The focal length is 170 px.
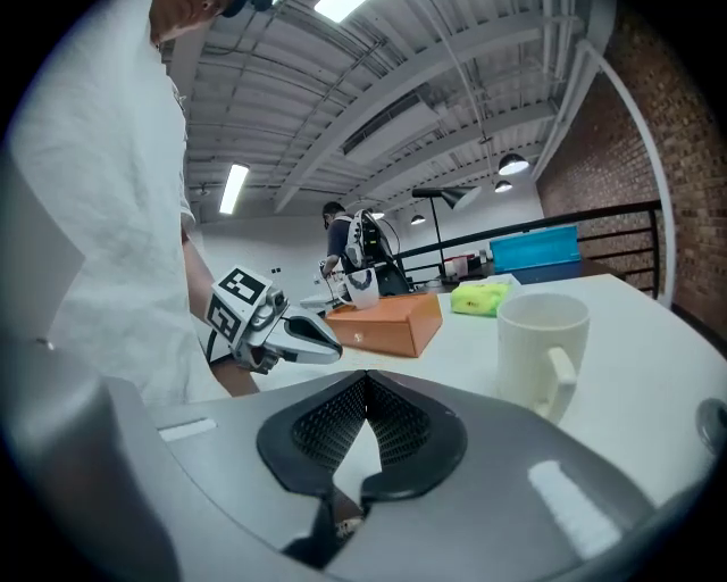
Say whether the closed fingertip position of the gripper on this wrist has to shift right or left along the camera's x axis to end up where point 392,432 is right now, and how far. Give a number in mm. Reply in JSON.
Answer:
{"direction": "right", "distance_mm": 21}

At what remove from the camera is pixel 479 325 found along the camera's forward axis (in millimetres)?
304

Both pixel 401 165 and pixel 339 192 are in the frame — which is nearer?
pixel 401 165

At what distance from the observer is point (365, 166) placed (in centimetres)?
326.6

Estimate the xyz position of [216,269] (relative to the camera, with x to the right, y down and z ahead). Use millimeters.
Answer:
(-2947, -343, 2768)

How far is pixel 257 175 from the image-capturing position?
2450 millimetres

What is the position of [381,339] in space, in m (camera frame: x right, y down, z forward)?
(0.030, 0.097, 0.312)

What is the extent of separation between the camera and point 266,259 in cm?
351.8

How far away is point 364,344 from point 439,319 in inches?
6.67

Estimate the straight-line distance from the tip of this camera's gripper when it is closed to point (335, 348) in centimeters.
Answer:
13.4

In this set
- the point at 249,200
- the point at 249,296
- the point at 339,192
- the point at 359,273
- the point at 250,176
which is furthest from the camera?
the point at 339,192

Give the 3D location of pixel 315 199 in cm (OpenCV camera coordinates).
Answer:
(-131.0, -230.7, 412.9)

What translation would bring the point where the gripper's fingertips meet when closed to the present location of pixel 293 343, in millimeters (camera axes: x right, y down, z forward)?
(-88, 22, 105)

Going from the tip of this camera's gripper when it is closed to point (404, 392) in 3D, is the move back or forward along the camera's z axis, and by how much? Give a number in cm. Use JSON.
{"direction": "back", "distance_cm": 3.5}

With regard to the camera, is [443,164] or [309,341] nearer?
[309,341]

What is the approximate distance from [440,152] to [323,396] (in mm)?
3959

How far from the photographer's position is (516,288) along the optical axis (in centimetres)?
31.8

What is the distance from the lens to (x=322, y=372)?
1.001ft

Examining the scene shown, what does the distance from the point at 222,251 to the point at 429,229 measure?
5700mm

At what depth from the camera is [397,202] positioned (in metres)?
4.930

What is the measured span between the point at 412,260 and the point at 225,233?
4678 mm

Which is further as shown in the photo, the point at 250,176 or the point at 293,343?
the point at 250,176

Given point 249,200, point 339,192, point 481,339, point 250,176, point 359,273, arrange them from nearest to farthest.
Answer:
point 481,339 < point 359,273 < point 250,176 < point 249,200 < point 339,192

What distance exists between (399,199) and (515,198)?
3387 millimetres

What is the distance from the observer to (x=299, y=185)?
2859 mm

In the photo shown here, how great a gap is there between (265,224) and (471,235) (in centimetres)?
405.8

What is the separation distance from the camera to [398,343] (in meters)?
0.289
